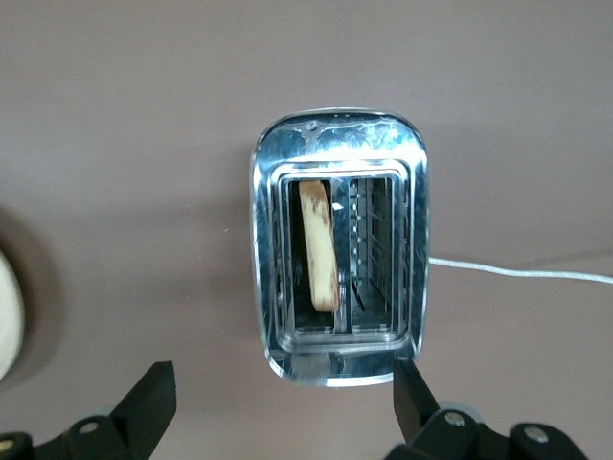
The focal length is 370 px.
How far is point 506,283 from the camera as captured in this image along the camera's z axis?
0.516 m

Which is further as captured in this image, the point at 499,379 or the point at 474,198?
the point at 499,379

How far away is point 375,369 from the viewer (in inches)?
13.34

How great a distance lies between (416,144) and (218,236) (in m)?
0.299

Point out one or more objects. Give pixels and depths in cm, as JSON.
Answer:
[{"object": "toast", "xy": [319, 244], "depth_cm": 29.4}, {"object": "toaster", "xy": [335, 142], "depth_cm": 30.3}]

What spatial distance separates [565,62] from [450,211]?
0.757ft

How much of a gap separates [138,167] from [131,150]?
0.022 meters

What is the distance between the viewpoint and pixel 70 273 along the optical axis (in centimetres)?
51.1

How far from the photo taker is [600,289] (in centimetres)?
51.8

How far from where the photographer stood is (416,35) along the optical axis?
17.95 inches

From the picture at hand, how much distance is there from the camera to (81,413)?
21.69 inches

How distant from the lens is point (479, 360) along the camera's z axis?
53.8 centimetres

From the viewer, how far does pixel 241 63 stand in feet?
1.514

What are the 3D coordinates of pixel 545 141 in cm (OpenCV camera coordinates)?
(30.9, -11.8, 48.0)

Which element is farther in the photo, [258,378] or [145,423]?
[258,378]

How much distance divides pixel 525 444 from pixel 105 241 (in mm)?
530

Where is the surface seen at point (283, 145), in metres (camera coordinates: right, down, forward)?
(-0.020, -0.071, 0.303)

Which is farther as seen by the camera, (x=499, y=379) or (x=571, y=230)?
(x=499, y=379)
